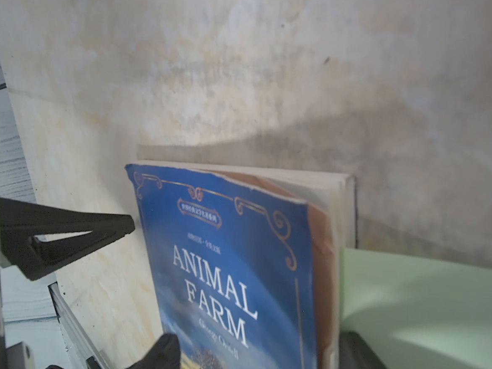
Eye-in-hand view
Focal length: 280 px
<question>How far to the left or right of where the gripper is pointing is the cover at pixel (226,235)? Give it in millimetres. Use signs: + is left.</question>
<answer>+15</answer>
<question>The gripper tips — how far from the green sticky note at pixel (461,327)? Give it in millimetres.</question>
<answer>59</answer>
<question>wrist cam: the cover at pixel (226,235) above or below the jaws' center line, how far
Give it in millimetres. Positive means down.</question>
<answer>-8</answer>
